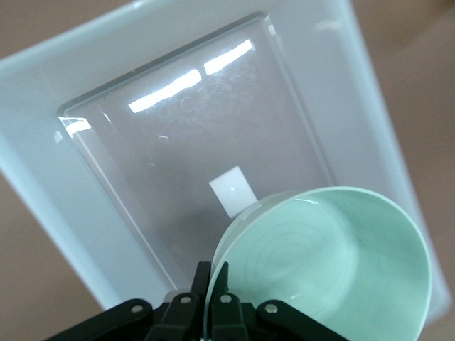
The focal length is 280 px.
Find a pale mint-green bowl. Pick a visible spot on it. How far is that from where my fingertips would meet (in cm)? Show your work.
Where the fingertips would meet: at (212, 277), depth ~ 16.4 cm
Pale mint-green bowl: at (337, 252), depth ~ 18.8 cm
Forward = object depth - fingertip depth = 18.8 - 16.4 = 2.4 cm
Right of the fingertips ~ 8.4 cm
Down from the fingertips ~ -0.8 cm
Distance = sqrt(forward**2 + right**2 + down**2) = sqrt(2.4**2 + 8.4**2 + (-0.8)**2) = 8.8 cm
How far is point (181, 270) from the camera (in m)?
0.299
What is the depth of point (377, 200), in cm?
14.7
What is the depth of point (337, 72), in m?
0.216
